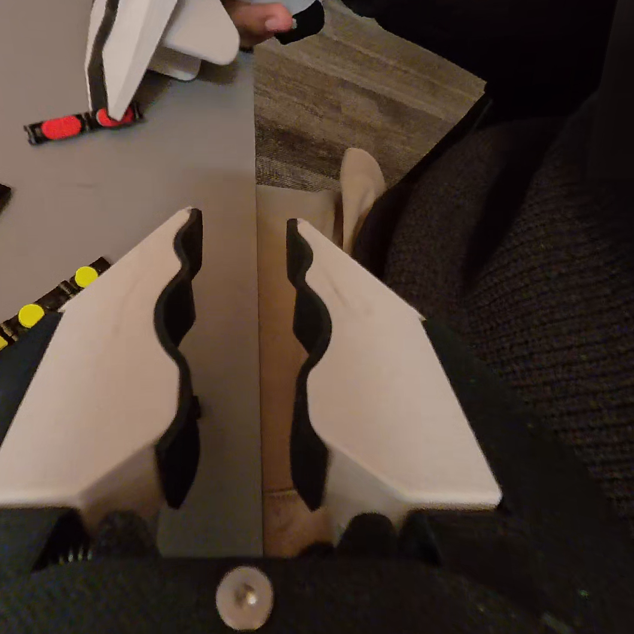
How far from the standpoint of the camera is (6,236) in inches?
6.48

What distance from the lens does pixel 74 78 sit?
209 millimetres

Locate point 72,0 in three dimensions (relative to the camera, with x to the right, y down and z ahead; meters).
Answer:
(-0.133, -0.172, 0.230)

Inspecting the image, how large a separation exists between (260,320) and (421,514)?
0.518ft

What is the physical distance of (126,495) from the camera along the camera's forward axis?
0.07 m

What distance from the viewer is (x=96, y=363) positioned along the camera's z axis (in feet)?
0.26

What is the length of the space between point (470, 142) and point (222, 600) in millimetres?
289

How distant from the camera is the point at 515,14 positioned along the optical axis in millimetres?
302

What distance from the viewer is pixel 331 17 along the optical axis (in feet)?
6.00

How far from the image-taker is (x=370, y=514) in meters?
0.07

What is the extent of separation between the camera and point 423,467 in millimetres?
73

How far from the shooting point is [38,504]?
61 mm

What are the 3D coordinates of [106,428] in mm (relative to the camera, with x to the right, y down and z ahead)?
(-32, 16, 71)

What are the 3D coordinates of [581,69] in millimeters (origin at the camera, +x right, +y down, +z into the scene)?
(173, -168, 334)

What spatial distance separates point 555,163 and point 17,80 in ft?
0.81

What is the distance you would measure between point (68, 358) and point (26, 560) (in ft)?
0.11
